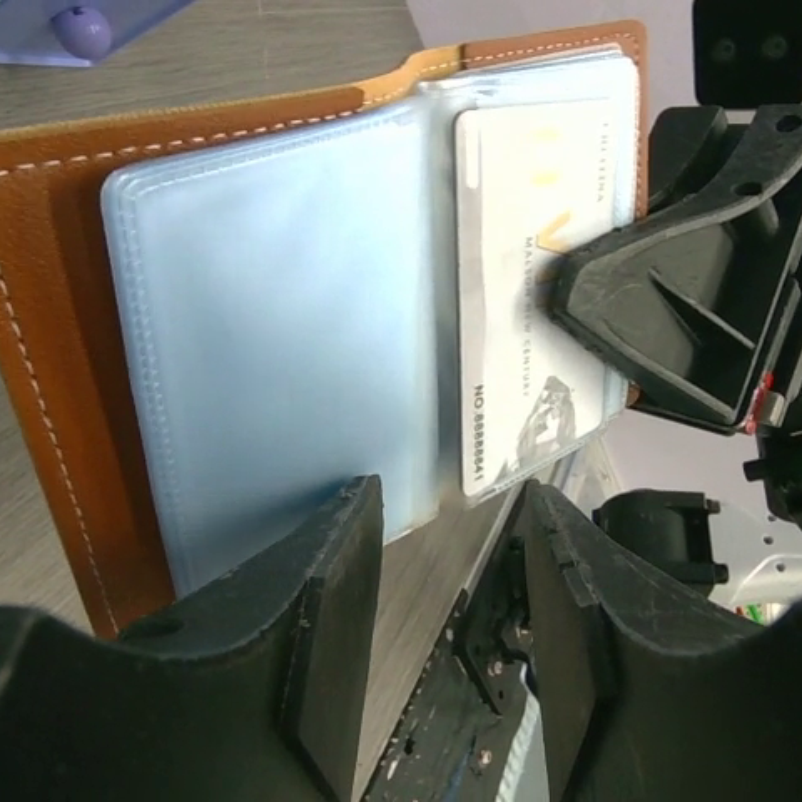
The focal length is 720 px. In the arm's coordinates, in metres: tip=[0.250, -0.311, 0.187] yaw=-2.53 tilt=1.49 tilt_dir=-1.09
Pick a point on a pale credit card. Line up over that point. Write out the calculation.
Pale credit card: pixel (533, 149)
Spot straight below the gripper: (408, 501)
Error right in the image: about -0.023 m, after correcting for the viewing angle (in raw pixels, the point is right of the landing spot)
Error up in the image: about 0.060 m
Image right, in the arm's axes = (cos(yaw), sin(yaw)) = (cos(-2.53), sin(-2.53)) = (-0.819, -0.574)
Image up, in the arm's axes = (-sin(yaw), cos(yaw)) = (0.574, -0.819)
Move = error right * image right + error up * image up = -0.023 * (-0.819, -0.574) + 0.060 * (0.574, -0.819) = (0.053, -0.036) m
Target = tip + move = (0.250, -0.311) + (0.053, -0.036) = (0.303, -0.347) m
Length of the move = sqrt(0.053^2 + (-0.036)^2) = 0.064 m
Lined up before the move (within 0.02 m)? 0.064 >= 0.02, so no
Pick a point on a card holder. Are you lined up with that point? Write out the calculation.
Card holder: pixel (283, 234)
Spot straight below the gripper: (408, 501)
Error right in the image: about -0.058 m
Error up in the image: about 0.021 m
Image right, in the arm's axes = (cos(yaw), sin(yaw)) = (cos(-2.53), sin(-2.53)) = (-0.819, -0.574)
Image up, in the arm's axes = (-sin(yaw), cos(yaw)) = (0.574, -0.819)
Move = error right * image right + error up * image up = -0.058 * (-0.819, -0.574) + 0.021 * (0.574, -0.819) = (0.060, 0.016) m
Target = tip + move = (0.250, -0.311) + (0.060, 0.016) = (0.310, -0.295) m
Length of the move = sqrt(0.060^2 + 0.016^2) = 0.062 m
Lined up (within 0.02 m)? 0.062 >= 0.02, so no
